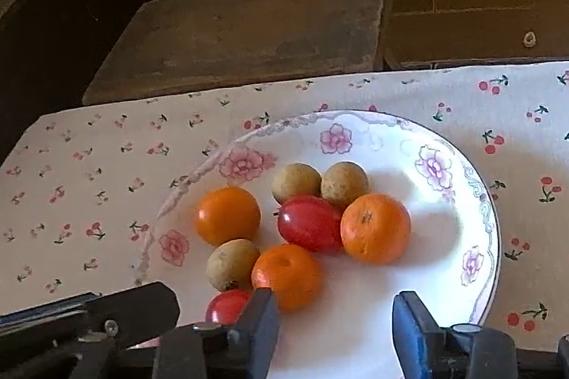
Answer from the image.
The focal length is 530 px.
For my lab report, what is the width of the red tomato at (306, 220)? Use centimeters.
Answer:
It's about 3.2 cm across.
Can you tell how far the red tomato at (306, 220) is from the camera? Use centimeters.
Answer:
I'd estimate 26.0 cm.
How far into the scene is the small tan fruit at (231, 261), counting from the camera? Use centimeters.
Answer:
It's about 25.2 cm away.
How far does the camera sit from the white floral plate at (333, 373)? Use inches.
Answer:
Around 9.0 in.
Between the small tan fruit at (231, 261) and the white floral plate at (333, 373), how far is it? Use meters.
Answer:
roughly 0.073 m
